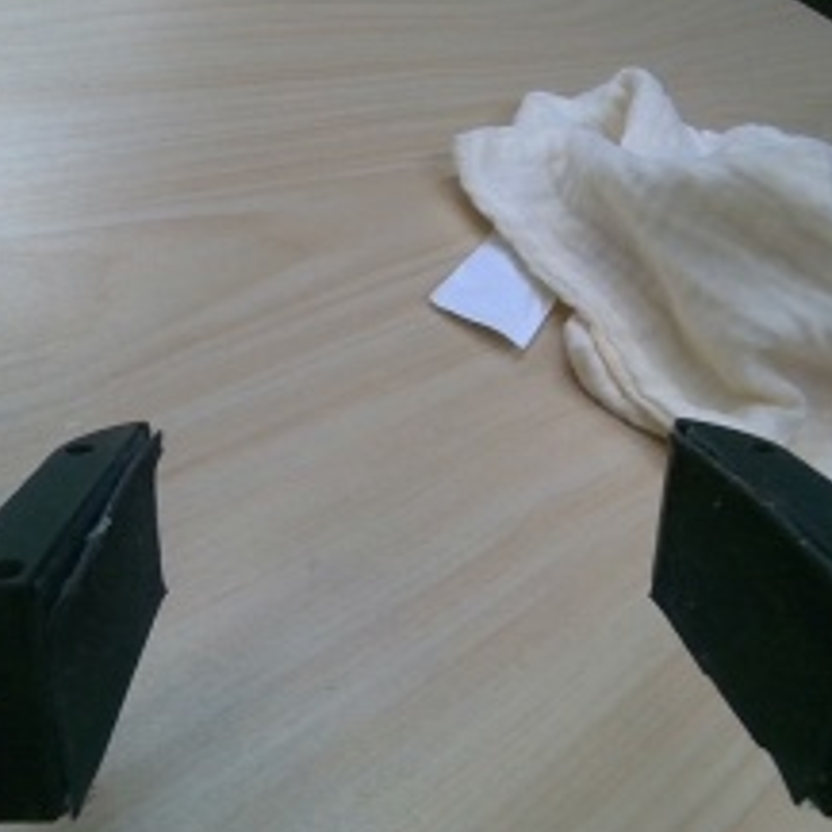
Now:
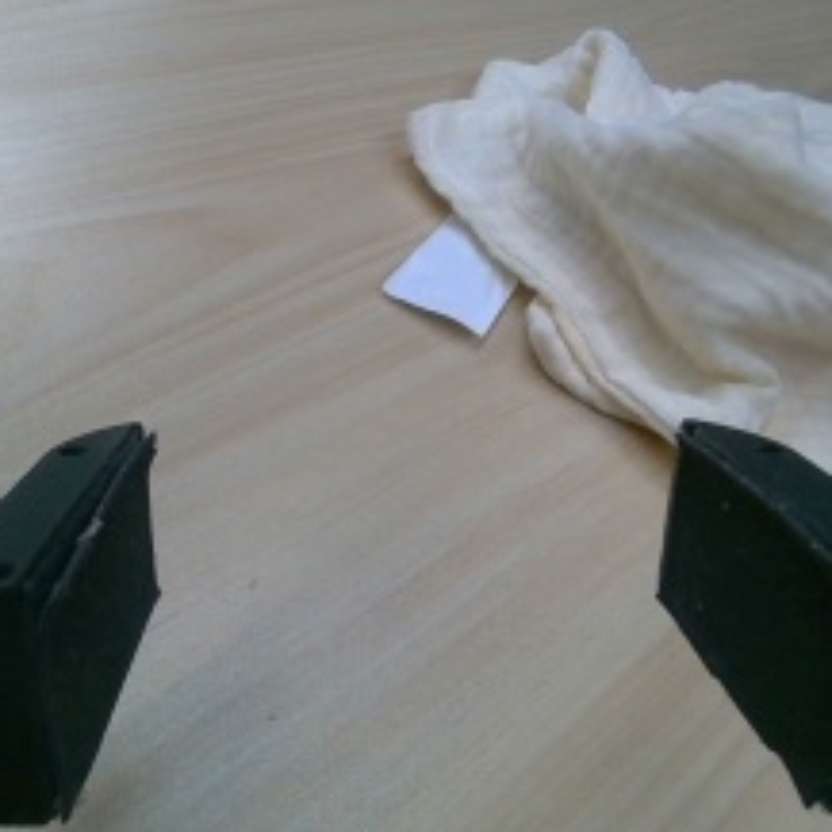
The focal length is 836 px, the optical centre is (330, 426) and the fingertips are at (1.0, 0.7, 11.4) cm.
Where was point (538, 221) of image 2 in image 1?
[575, 244]
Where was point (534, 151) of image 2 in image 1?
[573, 178]
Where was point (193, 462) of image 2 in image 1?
[238, 456]
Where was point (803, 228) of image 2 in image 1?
out of view
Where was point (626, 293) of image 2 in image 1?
[659, 315]
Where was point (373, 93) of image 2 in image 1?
[416, 116]
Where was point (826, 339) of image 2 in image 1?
out of view
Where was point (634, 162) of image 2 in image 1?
[675, 192]
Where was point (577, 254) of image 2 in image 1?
[612, 277]
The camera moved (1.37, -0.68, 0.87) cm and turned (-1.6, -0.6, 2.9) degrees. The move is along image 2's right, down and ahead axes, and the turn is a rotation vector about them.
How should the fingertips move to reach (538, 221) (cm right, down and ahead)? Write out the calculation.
In image 1: (575, 244)
Lens distortion: small
Corrected for the turn = (575, 244) rotated by (1.6, 0.6, -2.9) degrees = (576, 206)
Shift in x = 576 - 538 = 38 px
Pixels from centre = 576 - 330 = 246 px
Depth = (focal length * move right - pixels from centre * move ahead) / shift = (836 * 1.37 - 246 * 0.87) / 38 = (1145.32 - 214.02) / 38 = 931.3 / 38 = 24.5 cm
Right of the camera = (x - centre x) * depth / focal length = (538 - 330) * 24.5 / 836 = 6.1 cm
Down from the camera = (y - centre y) * depth / focal length = (221 - 426) * 24.5 / 836 = -6.0 cm
From the fingertips = (right, down, depth) - fingertips = (6.1, -6.0, 24.5) - (1.0, 0.7, 11.4) = (5.1, -6.7, 13.1) cm
Between the fingers? no
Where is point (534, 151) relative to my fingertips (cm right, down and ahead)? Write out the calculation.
In image 1: (573, 178)
Lens distortion: small
Corrected for the turn = (573, 178) rotated by (1.6, 0.6, -2.9) degrees = (571, 139)
Shift in x = 571 - 534 = 37 px
Pixels from centre = 571 - 330 = 241 px
Depth = (focal length * move right - pixels from centre * move ahead) / shift = (836 * 1.37 - 241 * 0.87) / 37 = (1145.32 - 209.67) / 37 = 935.65 / 37 = 25.3 cm
Right of the camera = (x - centre x) * depth / focal length = (534 - 330) * 25.3 / 836 = 6.2 cm
Down from the camera = (y - centre y) * depth / focal length = (151 - 426) * 25.3 / 836 = -8.3 cm
From the fingertips = (right, down, depth) - fingertips = (6.2, -8.3, 25.3) - (1.0, 0.7, 11.4) = (5.2, -9.0, 13.9) cm
Between the fingers? no
